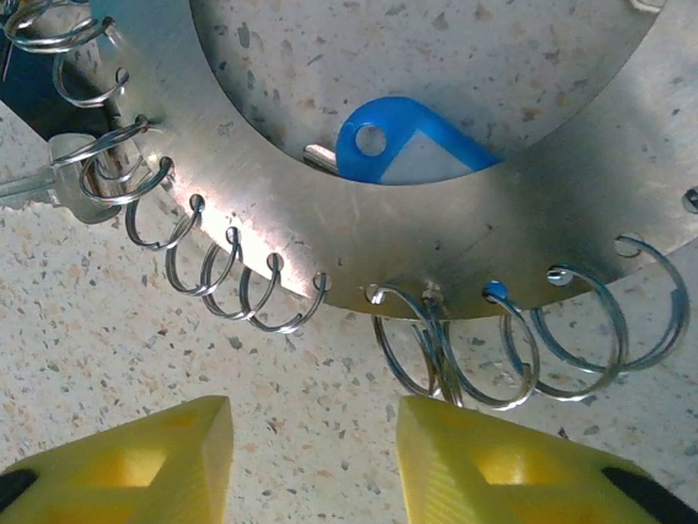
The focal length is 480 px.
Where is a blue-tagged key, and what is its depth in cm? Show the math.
Position in the image: (393, 142)
Edge pixels: (337, 140), (472, 140)
Span in pixels = 472 - 337 = 135 px
Real span ≈ 2.5 cm
Distance = focal length · real span / span in pixels = 480 · 2.5 / 135 = 8.9 cm
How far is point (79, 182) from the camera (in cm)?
12.8
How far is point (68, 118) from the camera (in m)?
0.12
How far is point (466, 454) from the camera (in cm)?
6.7
